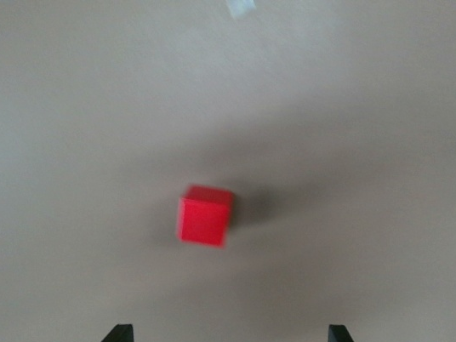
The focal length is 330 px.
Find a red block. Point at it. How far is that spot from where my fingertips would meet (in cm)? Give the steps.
Where the fingertips would meet: at (232, 332), depth ≈ 16.4 cm
Red block: at (205, 206), depth ≈ 33.4 cm
Ahead = object depth − fingertip depth = 33.4 − 16.4 = 17.0 cm
Right of the fingertips ≈ -3.8 cm
Down from the fingertips ≈ -6.4 cm
Straight-line distance = √(ahead² + right² + down²) = √(17.0² + (-3.8)² + (-6.4)²) = 18.6 cm
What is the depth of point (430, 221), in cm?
39.6
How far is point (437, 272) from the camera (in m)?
0.422
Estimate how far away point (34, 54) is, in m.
0.326
